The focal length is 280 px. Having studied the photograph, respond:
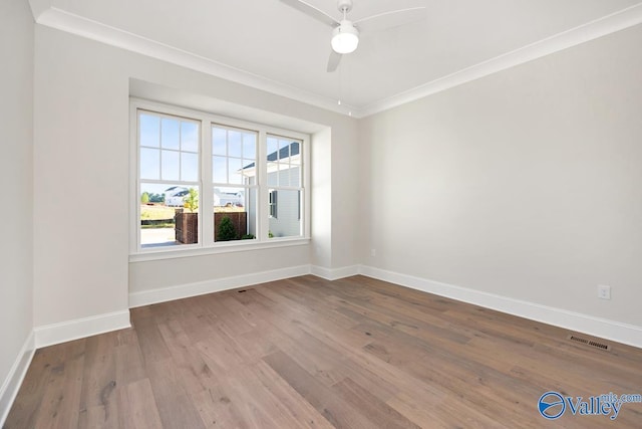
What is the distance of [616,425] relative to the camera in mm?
1532

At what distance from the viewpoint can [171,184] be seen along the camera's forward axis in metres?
3.62

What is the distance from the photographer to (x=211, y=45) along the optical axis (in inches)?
115

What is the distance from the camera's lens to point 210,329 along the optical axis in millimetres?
2715

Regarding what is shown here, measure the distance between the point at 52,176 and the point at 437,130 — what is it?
4.25 m

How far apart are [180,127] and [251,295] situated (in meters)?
2.45

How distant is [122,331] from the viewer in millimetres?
2650

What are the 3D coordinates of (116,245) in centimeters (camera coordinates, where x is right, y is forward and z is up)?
(-200, 272, -30)

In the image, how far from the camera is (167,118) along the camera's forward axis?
3.62m

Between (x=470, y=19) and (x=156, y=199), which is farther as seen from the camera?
(x=156, y=199)

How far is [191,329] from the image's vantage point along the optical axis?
271 cm

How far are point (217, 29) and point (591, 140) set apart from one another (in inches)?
146

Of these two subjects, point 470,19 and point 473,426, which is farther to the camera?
point 470,19

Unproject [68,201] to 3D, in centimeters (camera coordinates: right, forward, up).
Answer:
(-226, 249, 12)

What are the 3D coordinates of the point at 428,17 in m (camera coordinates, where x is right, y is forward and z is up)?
(0.96, 2.48, 1.75)

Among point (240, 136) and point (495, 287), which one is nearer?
point (495, 287)

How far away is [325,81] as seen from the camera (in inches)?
148

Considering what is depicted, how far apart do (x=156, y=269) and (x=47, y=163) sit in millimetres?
1568

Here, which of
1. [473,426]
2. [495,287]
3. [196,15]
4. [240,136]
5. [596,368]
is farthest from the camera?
[240,136]

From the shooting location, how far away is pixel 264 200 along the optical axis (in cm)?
447

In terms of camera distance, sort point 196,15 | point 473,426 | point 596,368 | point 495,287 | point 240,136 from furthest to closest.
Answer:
point 240,136 > point 495,287 > point 196,15 > point 596,368 > point 473,426

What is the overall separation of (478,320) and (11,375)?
3775 millimetres

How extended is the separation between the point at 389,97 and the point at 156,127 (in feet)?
10.8
